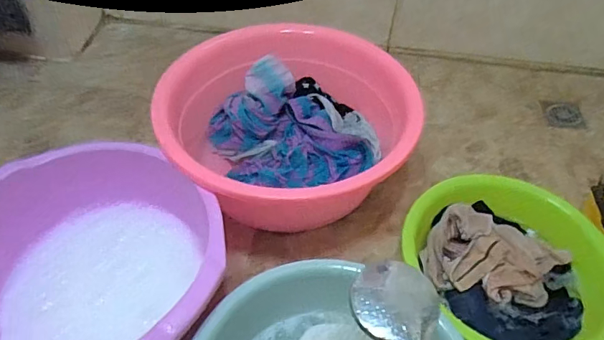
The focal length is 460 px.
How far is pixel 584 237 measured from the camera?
0.750m

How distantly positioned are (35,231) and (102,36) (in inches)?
25.35

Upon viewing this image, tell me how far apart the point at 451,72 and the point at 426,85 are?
0.091m

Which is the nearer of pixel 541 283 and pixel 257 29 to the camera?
pixel 541 283

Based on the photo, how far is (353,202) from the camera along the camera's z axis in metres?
0.891

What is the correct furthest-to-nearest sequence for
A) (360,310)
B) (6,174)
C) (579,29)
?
(579,29) → (6,174) → (360,310)

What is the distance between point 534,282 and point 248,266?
47.3 cm

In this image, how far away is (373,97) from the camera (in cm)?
93.2

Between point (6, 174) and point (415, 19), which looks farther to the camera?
point (415, 19)

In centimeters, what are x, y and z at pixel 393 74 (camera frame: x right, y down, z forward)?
(17.2, -17.8, 87.1)

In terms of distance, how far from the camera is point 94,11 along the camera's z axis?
1168 millimetres

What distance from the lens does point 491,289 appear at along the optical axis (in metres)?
0.735

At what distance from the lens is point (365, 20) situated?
1160 mm

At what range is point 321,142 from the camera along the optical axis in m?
0.910

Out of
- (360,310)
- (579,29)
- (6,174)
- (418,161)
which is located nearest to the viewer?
(360,310)

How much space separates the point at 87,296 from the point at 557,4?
44.51 inches

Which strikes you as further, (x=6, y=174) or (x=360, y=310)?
(x=6, y=174)

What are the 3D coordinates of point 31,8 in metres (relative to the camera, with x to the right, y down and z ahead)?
(-0.590, -0.352, 1.014)

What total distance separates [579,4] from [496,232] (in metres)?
0.614

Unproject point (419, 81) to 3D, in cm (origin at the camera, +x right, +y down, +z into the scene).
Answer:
(29.0, -21.9, 114.9)

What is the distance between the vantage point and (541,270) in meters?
0.761

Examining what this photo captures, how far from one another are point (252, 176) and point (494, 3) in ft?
2.311

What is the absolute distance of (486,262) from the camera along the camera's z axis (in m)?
0.749
